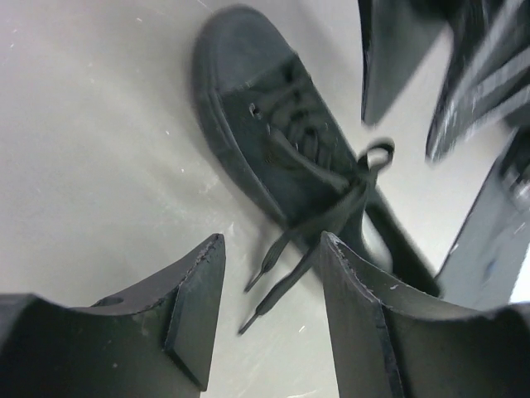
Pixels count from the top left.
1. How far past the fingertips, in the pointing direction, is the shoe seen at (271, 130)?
92 millimetres
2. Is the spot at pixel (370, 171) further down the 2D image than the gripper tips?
no
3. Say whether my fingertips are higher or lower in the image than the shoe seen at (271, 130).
lower
